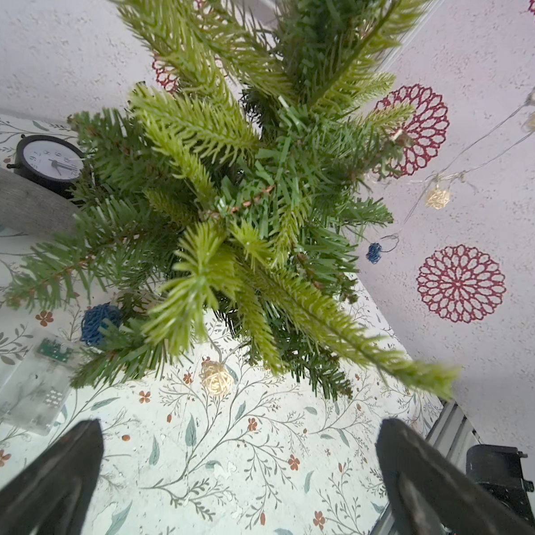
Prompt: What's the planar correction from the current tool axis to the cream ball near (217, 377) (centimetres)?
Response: 4.0cm to the left / 21.1cm down

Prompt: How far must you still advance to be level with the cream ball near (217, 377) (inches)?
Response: ~8.8in

